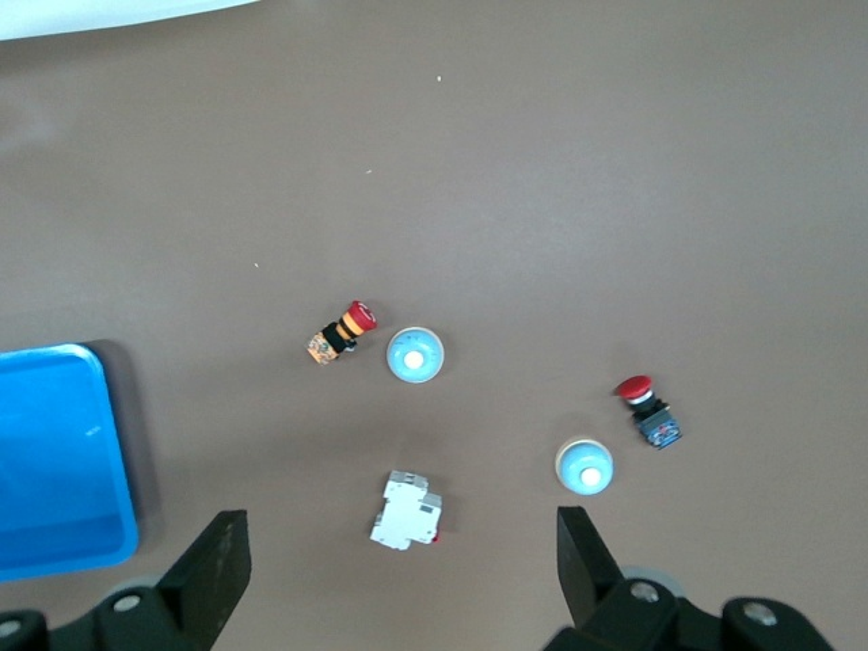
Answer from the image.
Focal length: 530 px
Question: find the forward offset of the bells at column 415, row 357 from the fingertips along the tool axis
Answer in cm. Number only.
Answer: 40.4

